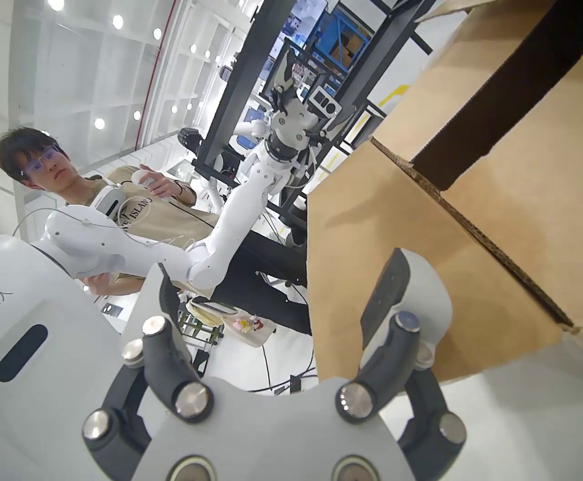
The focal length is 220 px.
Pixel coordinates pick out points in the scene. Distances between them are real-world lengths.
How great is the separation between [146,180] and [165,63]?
16.658ft

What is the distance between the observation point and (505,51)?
0.155 metres

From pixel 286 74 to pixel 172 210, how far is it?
2.136 feet

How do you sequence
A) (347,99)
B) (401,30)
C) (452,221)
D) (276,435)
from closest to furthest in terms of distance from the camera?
(276,435) < (452,221) < (401,30) < (347,99)

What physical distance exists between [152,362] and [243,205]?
0.447 m

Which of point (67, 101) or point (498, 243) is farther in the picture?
point (67, 101)

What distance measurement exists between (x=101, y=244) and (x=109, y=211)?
392mm

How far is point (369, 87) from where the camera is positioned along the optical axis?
594 millimetres

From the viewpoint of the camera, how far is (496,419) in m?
0.179

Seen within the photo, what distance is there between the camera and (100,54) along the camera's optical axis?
3153 millimetres

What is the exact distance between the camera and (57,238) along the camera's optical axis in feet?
1.227

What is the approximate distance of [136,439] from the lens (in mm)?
62

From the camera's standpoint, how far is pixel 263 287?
0.919 m

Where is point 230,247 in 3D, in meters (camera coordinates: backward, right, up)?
(-0.536, -0.130, -0.023)

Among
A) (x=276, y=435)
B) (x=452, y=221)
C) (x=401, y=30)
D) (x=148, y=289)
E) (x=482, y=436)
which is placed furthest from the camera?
(x=401, y=30)

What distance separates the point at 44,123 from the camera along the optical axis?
2.901 m

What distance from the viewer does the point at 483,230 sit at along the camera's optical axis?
11.8 centimetres

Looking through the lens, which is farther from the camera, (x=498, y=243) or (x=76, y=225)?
(x=76, y=225)

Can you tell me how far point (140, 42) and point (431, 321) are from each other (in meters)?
5.769

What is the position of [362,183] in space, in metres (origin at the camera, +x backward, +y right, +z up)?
(-0.252, 0.089, 0.062)

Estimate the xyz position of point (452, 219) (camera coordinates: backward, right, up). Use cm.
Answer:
(-14.2, 11.2, 1.3)

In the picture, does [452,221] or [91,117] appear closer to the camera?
[452,221]

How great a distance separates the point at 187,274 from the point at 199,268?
0.035 metres
